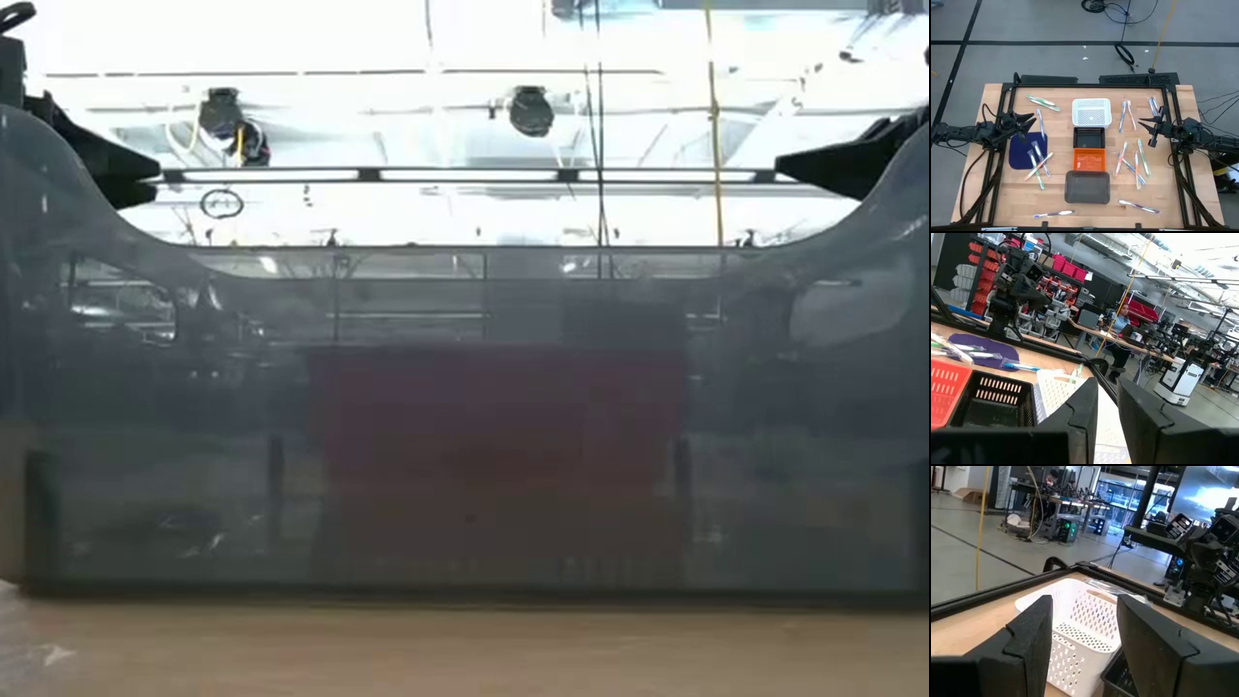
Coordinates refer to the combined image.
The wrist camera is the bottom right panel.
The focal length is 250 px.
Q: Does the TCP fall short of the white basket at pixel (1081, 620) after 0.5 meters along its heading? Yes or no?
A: no
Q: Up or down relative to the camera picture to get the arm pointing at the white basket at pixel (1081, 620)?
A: down
